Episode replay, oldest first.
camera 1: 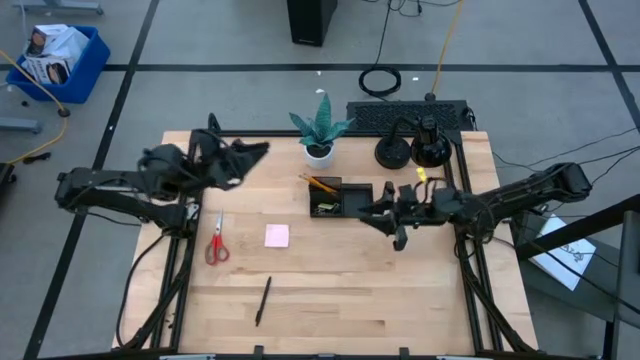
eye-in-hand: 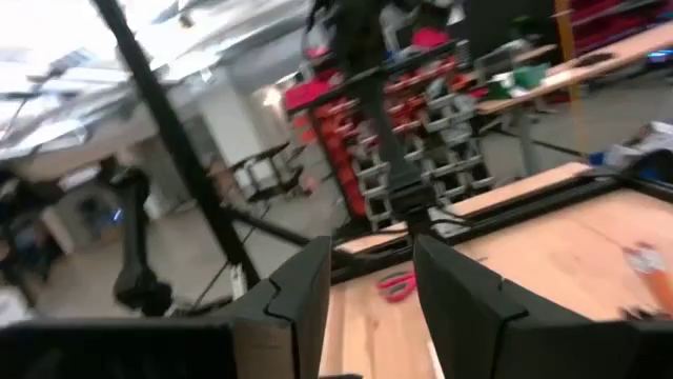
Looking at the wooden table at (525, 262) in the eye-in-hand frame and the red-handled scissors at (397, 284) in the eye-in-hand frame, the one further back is the red-handled scissors.
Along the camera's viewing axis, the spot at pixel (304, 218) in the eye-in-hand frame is 13 ft out.
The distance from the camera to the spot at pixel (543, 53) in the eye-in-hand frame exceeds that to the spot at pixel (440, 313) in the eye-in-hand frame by 13 ft.
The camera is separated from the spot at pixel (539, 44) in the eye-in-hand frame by 14 ft.
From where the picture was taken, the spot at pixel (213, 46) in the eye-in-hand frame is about 15 ft away.
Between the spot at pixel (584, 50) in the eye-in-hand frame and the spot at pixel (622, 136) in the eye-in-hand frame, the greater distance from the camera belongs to the spot at pixel (584, 50) in the eye-in-hand frame.
